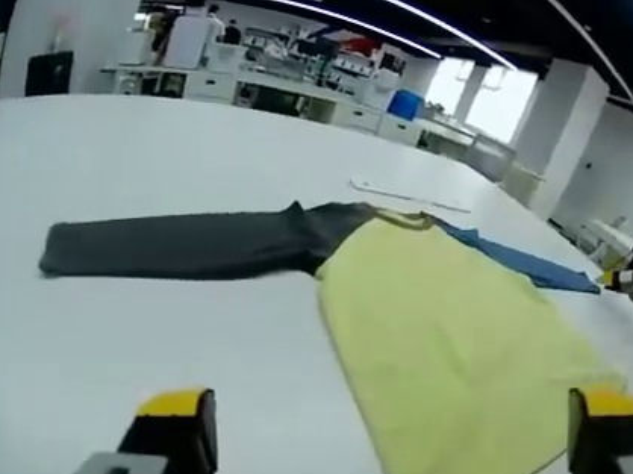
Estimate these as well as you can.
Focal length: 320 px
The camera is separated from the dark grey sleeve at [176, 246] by 30.8 centimeters.
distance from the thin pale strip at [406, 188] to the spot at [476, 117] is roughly 612.7 centimeters
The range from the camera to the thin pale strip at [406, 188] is 69.0 centimeters.
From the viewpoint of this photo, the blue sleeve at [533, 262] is 52.3 centimeters away.
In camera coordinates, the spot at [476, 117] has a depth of 553.8 centimeters.
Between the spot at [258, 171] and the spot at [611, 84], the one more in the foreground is the spot at [258, 171].
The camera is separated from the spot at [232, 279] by 29.4 centimeters.
